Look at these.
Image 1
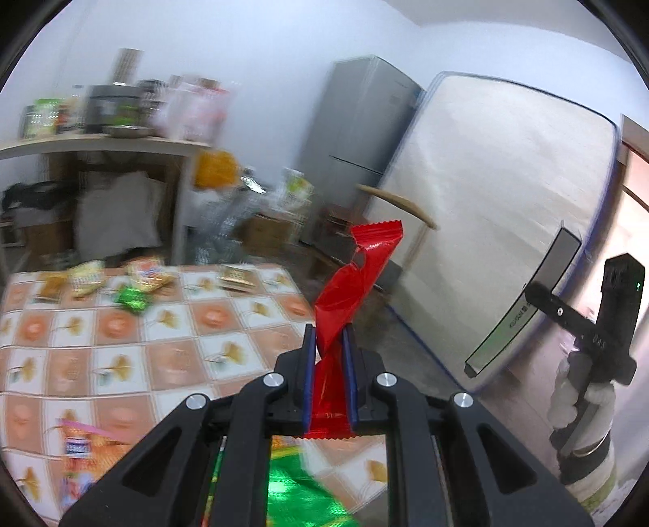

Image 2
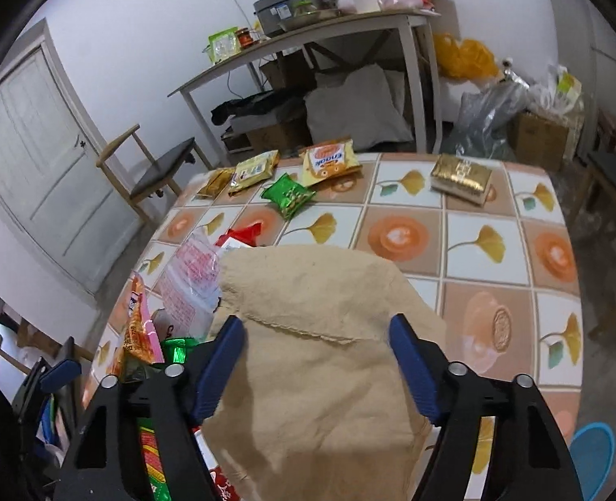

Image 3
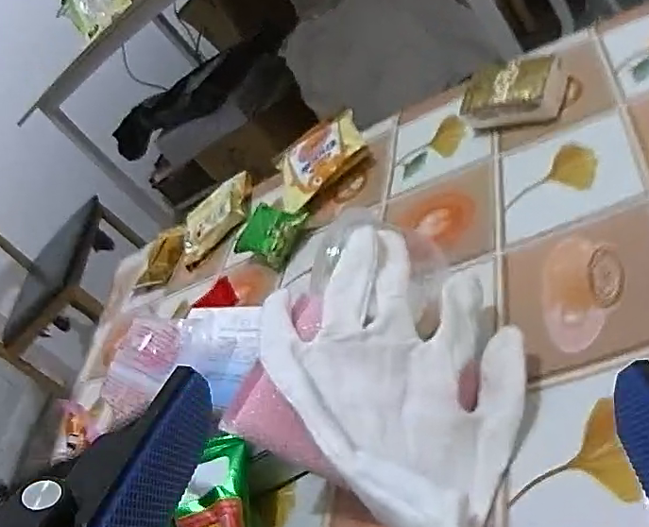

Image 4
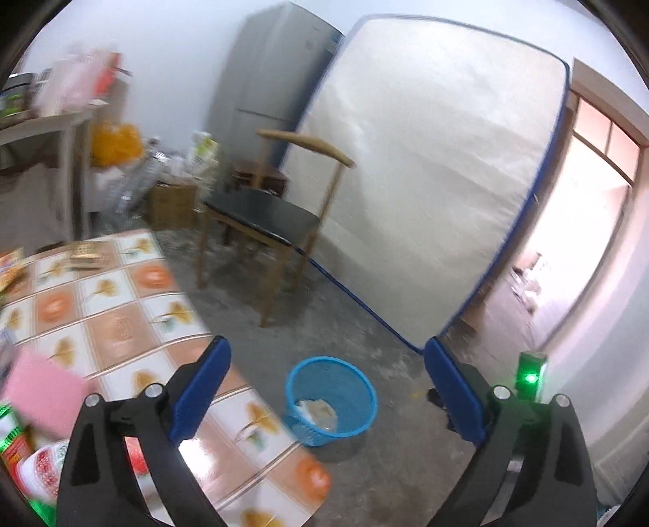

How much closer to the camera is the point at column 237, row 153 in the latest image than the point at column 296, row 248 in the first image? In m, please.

0.44 metres

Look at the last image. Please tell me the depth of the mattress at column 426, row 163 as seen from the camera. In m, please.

approx. 1.04 metres

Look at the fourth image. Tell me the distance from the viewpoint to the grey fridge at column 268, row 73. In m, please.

approx. 1.18 metres

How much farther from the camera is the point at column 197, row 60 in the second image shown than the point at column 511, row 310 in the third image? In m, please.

1.12 metres

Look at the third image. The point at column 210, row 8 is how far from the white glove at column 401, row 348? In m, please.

approx. 1.83 metres

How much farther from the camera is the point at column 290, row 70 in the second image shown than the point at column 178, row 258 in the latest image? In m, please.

0.32 metres

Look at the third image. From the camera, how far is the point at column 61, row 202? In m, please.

approx. 1.94 metres

